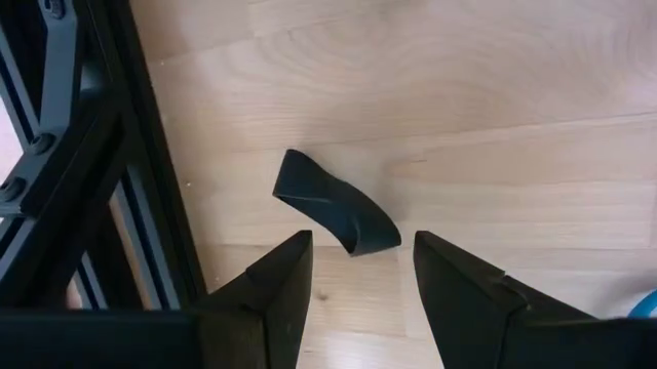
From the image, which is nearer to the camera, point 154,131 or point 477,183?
point 477,183

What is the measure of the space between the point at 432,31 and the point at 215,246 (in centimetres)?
14.5

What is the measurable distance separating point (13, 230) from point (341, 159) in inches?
4.53

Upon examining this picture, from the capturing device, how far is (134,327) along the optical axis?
3.5 cm

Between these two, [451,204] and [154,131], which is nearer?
[451,204]

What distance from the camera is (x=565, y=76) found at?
0.354 feet

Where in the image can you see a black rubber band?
(334, 209)

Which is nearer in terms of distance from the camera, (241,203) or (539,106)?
(539,106)

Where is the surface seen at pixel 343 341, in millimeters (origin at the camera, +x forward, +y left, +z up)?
(172, -6, -80)

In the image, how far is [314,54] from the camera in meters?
0.131

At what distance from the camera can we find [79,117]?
13.1 centimetres

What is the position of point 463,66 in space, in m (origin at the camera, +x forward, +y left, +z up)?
(0.116, -0.046, 0.043)

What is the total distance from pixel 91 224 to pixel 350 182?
102 mm

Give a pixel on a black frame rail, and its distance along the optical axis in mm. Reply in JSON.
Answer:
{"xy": [134, 154], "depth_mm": 155}

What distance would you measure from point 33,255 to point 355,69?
0.411ft

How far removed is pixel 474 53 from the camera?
0.114 m

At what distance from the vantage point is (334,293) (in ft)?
0.537

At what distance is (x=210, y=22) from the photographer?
0.459 feet

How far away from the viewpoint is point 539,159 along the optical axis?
0.118m
